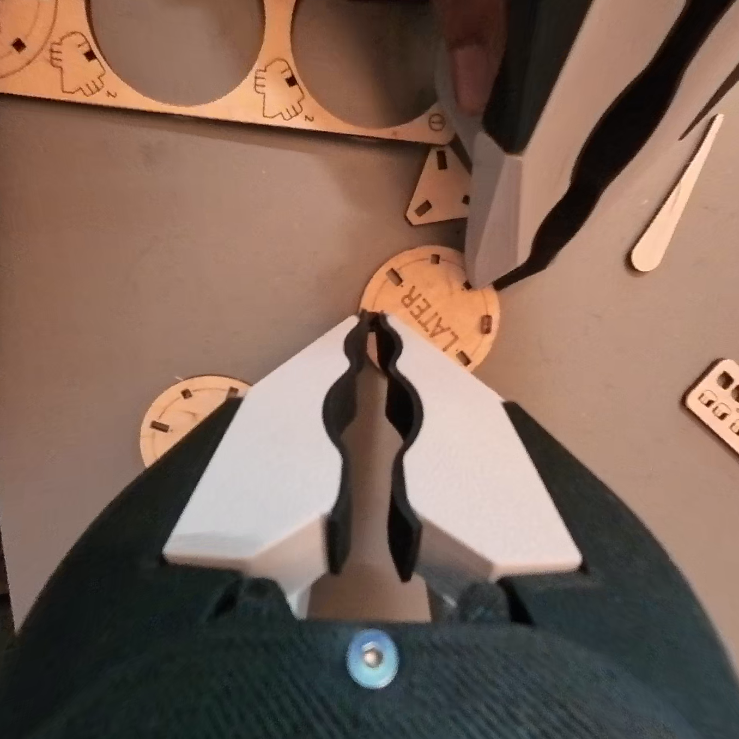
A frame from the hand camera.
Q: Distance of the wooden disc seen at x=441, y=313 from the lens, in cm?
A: 16.2 centimetres.
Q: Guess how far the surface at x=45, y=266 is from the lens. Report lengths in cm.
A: 14.9 centimetres.
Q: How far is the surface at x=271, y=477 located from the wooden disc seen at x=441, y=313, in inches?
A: 4.0 inches.
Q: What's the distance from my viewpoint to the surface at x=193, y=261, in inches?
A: 6.0 inches.
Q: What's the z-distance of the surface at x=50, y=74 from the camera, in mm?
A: 133 millimetres.
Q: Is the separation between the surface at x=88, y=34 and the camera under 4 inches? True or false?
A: False.
